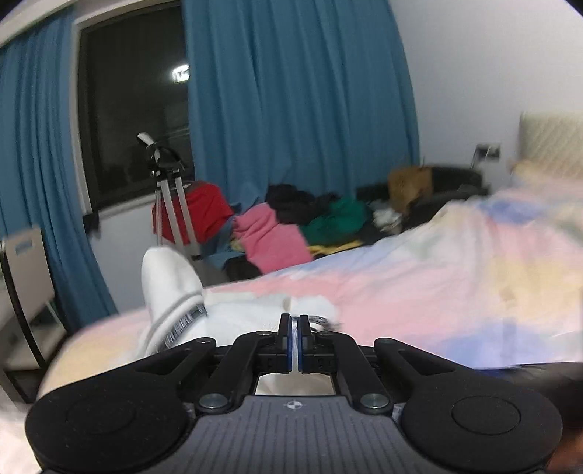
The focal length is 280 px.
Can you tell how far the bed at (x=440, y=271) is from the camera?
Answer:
0.55 m
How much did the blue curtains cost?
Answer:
Can't tell from a photo.
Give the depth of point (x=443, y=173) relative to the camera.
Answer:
1.49 m
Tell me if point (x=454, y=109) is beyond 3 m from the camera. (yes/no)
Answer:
no
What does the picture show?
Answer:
A bedroom seen past a black gripper, with a pale cloth and a pile of colourful clothes on a pastel bed, and blue curtains by a dark window.
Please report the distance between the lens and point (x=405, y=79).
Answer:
1.64 m
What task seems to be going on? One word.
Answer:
Laundry
